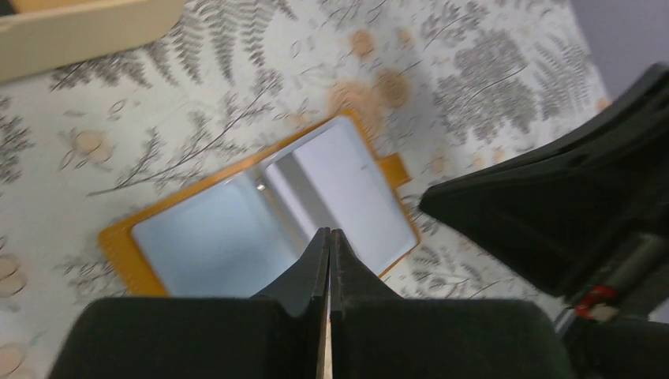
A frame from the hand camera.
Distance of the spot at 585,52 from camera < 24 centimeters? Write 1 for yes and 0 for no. 0
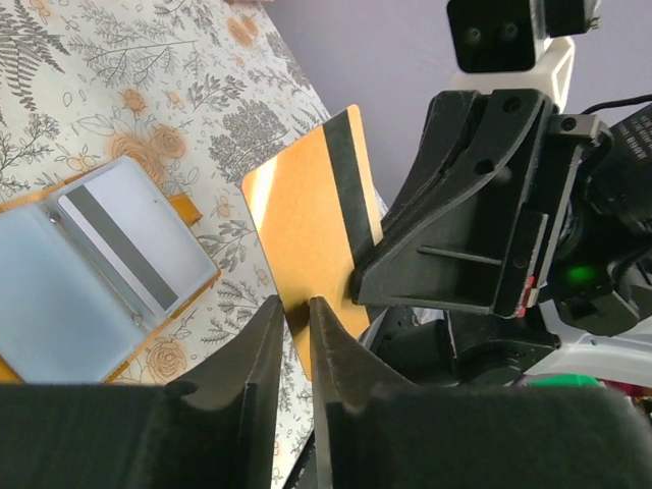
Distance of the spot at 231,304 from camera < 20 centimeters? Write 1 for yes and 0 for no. 0
